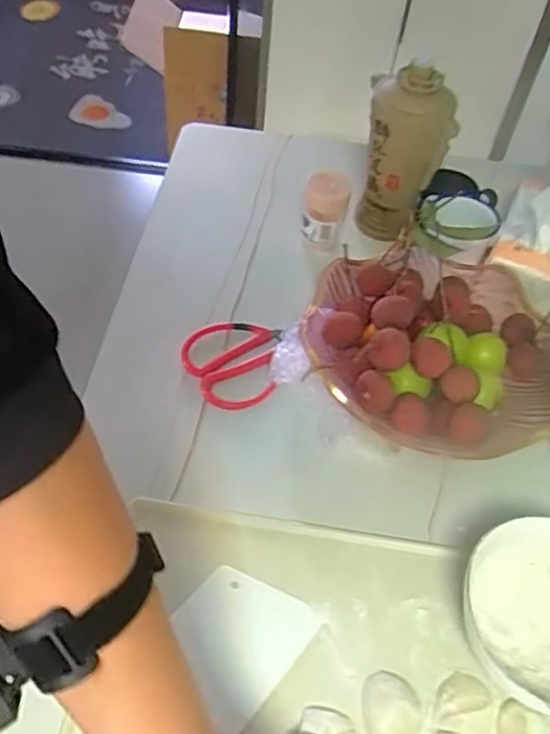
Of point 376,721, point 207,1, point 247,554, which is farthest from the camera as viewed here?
point 207,1

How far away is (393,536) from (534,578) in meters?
0.110

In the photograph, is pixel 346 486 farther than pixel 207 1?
No

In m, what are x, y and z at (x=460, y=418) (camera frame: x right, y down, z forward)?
(0.155, 0.042, 0.569)

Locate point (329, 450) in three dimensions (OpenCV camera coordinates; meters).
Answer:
(0.049, 0.075, 0.617)

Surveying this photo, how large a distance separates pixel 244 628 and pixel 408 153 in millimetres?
473

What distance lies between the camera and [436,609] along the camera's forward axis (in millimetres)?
534

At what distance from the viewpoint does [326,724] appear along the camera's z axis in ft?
1.560

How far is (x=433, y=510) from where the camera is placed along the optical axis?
576mm

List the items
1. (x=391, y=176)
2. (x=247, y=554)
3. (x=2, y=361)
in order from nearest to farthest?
1. (x=2, y=361)
2. (x=247, y=554)
3. (x=391, y=176)

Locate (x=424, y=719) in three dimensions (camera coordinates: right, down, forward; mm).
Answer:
(102, 241, 479)

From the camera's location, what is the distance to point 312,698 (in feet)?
1.596

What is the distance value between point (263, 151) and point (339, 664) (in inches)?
24.19

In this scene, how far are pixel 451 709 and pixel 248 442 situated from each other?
0.856 ft

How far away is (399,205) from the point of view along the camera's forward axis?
2.409ft

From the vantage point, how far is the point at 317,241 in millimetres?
749

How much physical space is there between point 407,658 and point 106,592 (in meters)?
0.288

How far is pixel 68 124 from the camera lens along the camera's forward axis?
6.522ft

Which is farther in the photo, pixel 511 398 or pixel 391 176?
pixel 391 176

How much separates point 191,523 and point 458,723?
23.8cm

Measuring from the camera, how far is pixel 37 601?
30.2 cm

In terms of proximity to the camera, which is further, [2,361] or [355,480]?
[355,480]

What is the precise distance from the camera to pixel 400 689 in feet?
1.607
